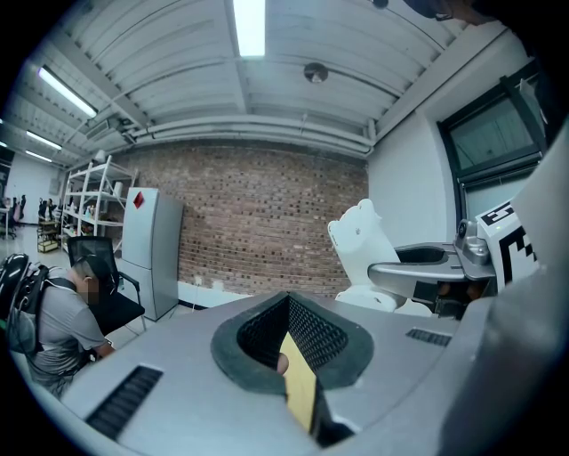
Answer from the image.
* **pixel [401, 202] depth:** 1.2 m
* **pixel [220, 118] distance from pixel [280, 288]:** 2.2 m
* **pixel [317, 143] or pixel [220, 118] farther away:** pixel [317, 143]
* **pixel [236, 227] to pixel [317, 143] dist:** 1.5 m
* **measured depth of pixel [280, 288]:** 1.6 m
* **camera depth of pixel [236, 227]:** 1.6 m
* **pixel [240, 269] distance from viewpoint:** 1.6 m
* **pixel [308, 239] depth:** 1.7 m
